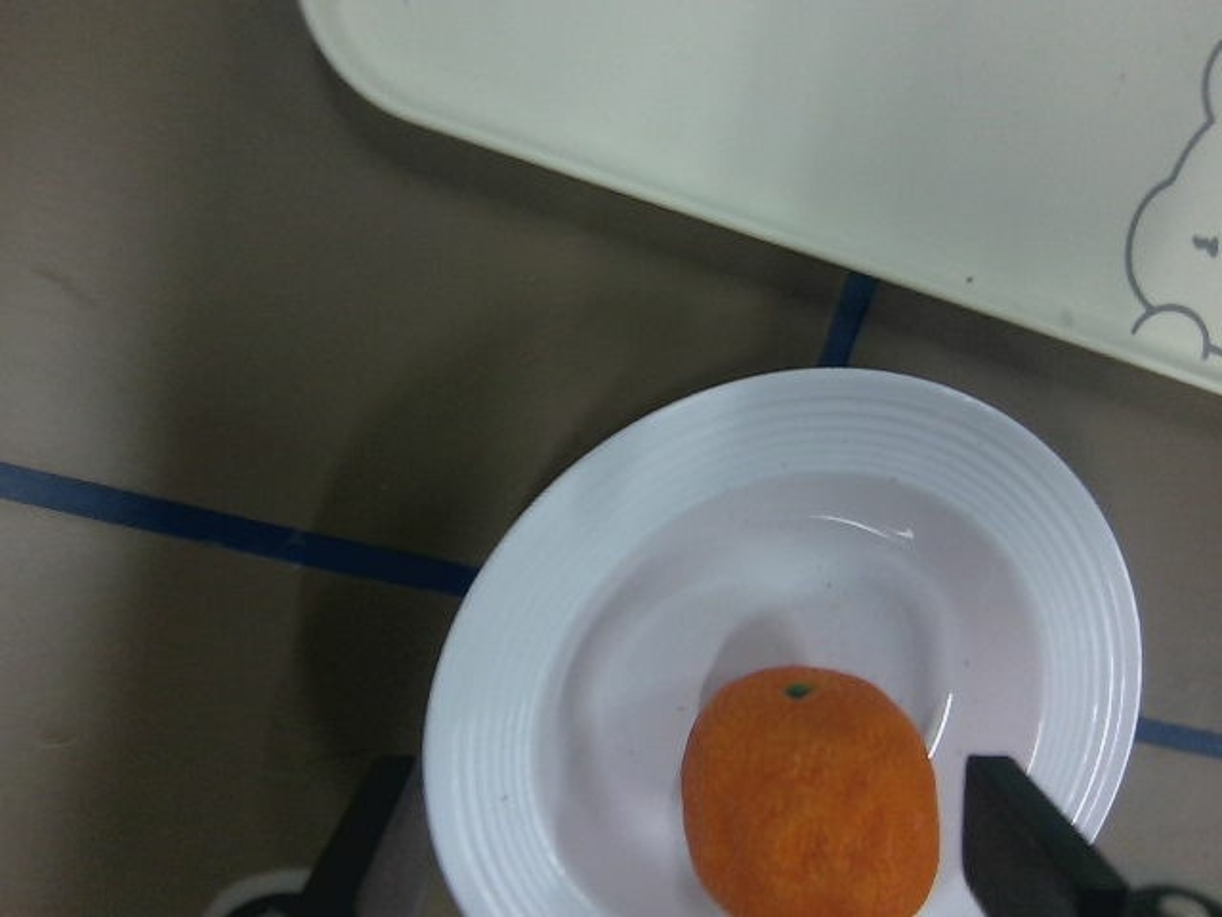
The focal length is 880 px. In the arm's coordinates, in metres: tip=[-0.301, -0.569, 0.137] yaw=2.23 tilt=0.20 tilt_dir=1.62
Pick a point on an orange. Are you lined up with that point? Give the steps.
Orange: at (808, 772)
Going straight down, the gripper lands at: (601, 581)
Gap right in the image ≈ 0.054 m
Gap up in the image ≈ -0.048 m
Image right, in the arm's axes = (cos(yaw), sin(yaw)) = (cos(2.23), sin(2.23)) = (-0.612, 0.790)
Image up, in the arm's axes = (-sin(yaw), cos(yaw)) = (-0.790, -0.612)
Move = gap right × image right + gap up × image up = 0.054 × (-0.612, 0.790) + (-0.048) × (-0.790, -0.612) = (0.005, 0.072) m
New position = tip + move = (-0.301, -0.569) + (0.005, 0.072) = (-0.296, -0.497) m
Length of the move = √(0.005² + 0.072²) = 0.072 m
Lined up (within 0.02 m)? 0.072 ≥ 0.02, so no
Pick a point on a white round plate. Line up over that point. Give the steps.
White round plate: at (867, 524)
Going straight down, the gripper lands at: (601, 581)
Gap right in the image ≈ 0.092 m
Gap up in the image ≈ 0.007 m
Image right, in the arm's axes = (cos(yaw), sin(yaw)) = (cos(2.23), sin(2.23)) = (-0.612, 0.790)
Image up, in the arm's axes = (-sin(yaw), cos(yaw)) = (-0.790, -0.612)
Move = gap right × image right + gap up × image up = 0.092 × (-0.612, 0.790) + 0.007 × (-0.790, -0.612) = (-0.062, 0.068) m
New position = tip + move = (-0.301, -0.569) + (-0.062, 0.068) = (-0.363, -0.501) m
Length of the move = √((-0.062)² + 0.068²) = 0.092 m
Lined up already (within 0.02 m)? 0.092 ≥ 0.02, so no
